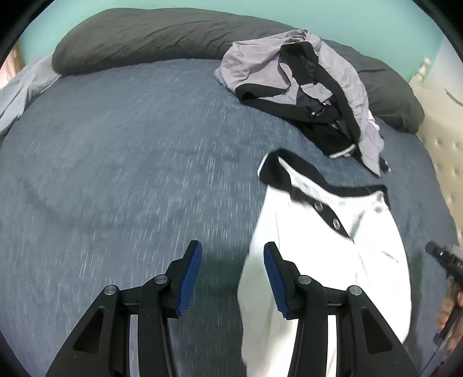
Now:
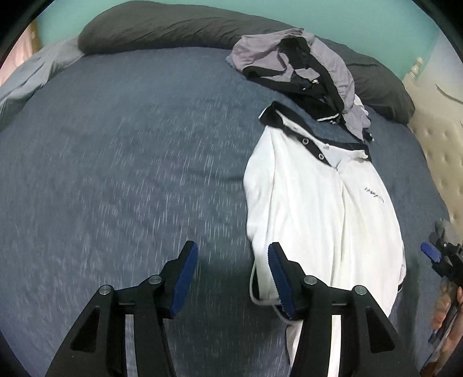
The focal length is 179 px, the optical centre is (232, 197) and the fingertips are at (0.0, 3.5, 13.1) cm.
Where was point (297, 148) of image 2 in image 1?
[307, 217]
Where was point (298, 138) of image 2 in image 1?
[309, 202]
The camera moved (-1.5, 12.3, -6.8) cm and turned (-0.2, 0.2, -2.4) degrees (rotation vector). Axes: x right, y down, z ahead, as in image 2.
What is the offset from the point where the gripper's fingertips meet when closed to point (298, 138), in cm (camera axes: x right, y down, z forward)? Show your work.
Same point in image 1: (309, 202)
Lens distortion: too large to triangulate
Depth: about 31.4 cm
Right of the camera: about 12.7 cm
Down from the camera: about -11.4 cm
From the fingertips = (right, down, depth) - fingertips = (12.7, -11.4, 31.4) - (0.0, 3.5, 13.1) = (12.7, -14.9, 18.3) cm
Would the fingertips close on that exact spot? no
